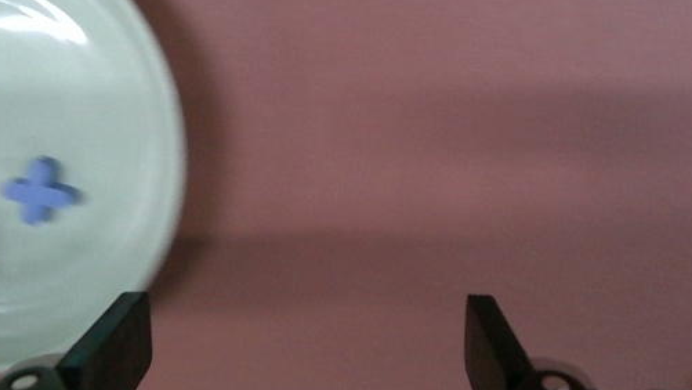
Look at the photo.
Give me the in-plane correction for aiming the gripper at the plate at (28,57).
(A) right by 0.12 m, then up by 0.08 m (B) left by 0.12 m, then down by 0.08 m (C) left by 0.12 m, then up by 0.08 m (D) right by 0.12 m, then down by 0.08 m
C
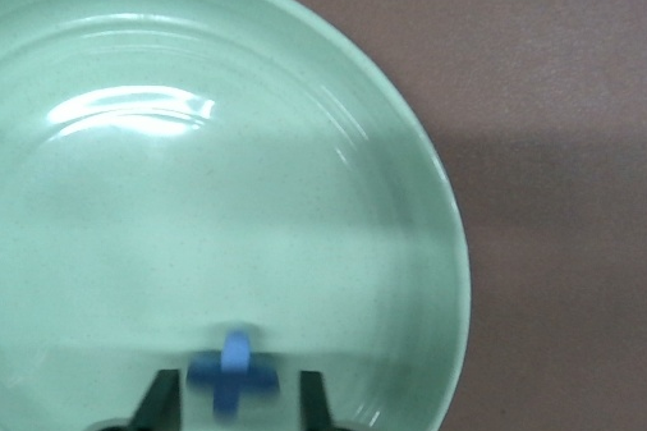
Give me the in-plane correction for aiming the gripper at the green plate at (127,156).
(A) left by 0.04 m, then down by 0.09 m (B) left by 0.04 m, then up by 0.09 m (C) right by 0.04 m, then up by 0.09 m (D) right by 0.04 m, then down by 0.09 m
B
